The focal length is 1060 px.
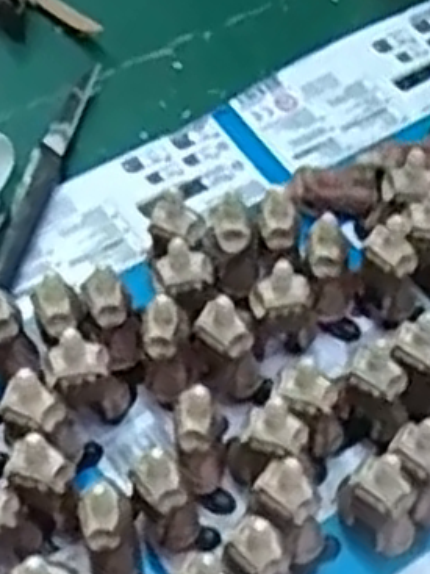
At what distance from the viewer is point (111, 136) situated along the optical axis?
50.9 cm

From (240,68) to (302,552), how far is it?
0.26 m

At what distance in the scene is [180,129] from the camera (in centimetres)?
51.0

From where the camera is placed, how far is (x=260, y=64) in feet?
1.75

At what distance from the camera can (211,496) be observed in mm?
395

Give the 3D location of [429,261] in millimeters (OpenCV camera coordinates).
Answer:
(89, -10, 435)

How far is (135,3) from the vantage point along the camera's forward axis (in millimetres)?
630

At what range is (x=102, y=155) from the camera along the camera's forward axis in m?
0.50

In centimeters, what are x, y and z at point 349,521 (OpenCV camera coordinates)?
(5.0, 8.7, 38.9)

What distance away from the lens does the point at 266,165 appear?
0.50 m

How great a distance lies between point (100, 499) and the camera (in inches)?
13.78

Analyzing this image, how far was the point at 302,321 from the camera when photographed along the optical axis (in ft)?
1.40

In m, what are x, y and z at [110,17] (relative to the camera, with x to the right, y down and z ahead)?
(-0.060, -0.157, 0.633)
